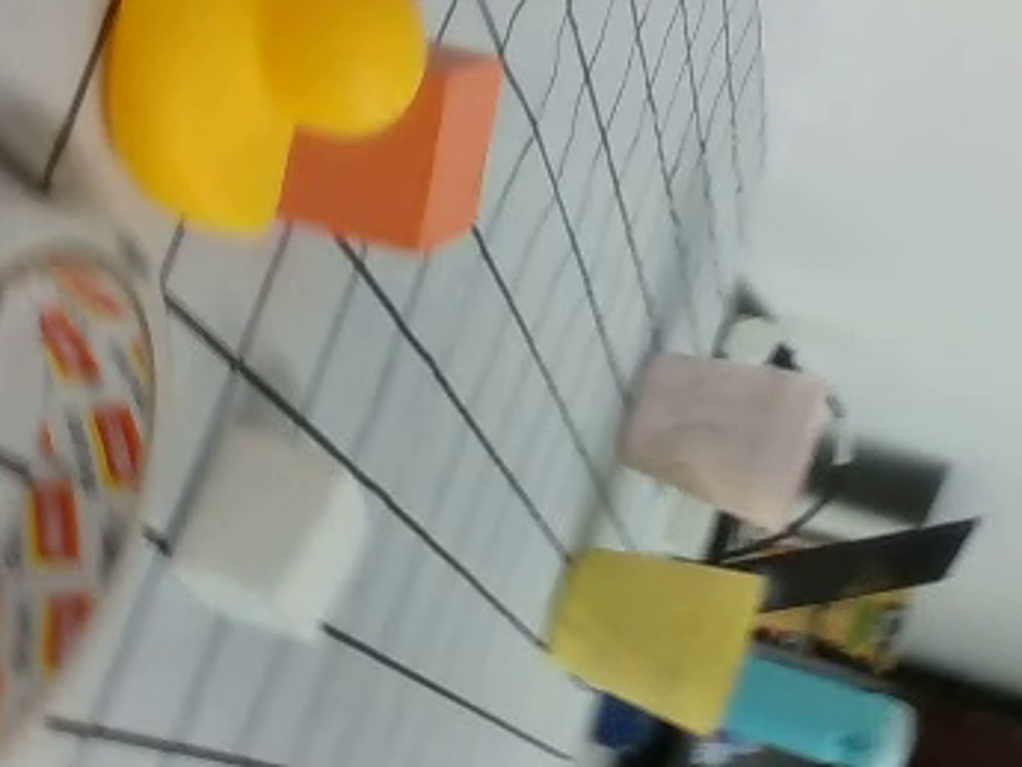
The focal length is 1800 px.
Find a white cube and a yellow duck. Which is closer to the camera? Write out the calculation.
White cube: pixel (268, 549), depth ≈ 36.7 cm
Yellow duck: pixel (247, 42), depth ≈ 28.5 cm
Comparison: 28.5 < 36.7
Closer: yellow duck
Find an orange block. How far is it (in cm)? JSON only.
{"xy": [407, 185], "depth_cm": 34.4}
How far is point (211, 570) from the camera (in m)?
0.367
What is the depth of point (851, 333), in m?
1.343
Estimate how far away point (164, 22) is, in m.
0.281
